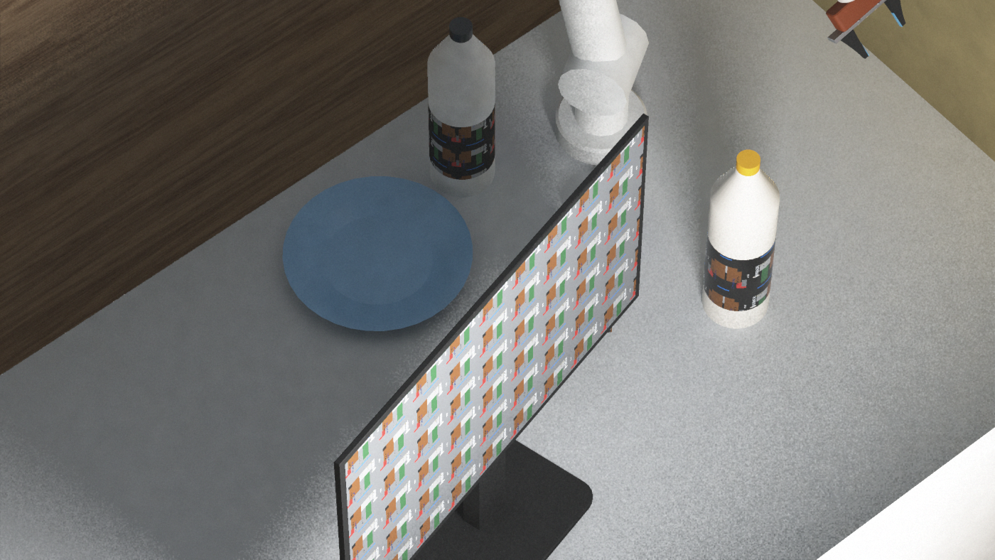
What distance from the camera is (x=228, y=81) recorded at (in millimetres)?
5213

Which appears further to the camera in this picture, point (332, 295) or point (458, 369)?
point (332, 295)

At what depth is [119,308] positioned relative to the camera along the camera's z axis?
5.012 m

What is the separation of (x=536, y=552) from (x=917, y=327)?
61.1 cm

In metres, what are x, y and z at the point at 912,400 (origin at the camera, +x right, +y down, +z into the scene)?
(0.537, 0.156, 4.932)

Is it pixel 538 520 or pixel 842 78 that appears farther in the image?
pixel 842 78

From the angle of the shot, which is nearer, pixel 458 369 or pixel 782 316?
pixel 458 369

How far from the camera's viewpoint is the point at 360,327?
4.971 m

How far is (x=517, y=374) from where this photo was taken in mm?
4599

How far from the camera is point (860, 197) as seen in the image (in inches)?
201.53

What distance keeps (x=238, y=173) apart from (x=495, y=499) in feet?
2.664

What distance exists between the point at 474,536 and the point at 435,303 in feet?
1.172

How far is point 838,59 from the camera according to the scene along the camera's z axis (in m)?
5.254

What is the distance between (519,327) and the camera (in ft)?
14.841

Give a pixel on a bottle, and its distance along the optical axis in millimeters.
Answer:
(461, 112), 4965 millimeters

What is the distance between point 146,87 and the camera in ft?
16.692

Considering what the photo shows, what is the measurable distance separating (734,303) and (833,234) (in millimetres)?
213

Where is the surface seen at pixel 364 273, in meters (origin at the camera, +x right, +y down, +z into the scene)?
(-0.175, -0.008, 5.040)
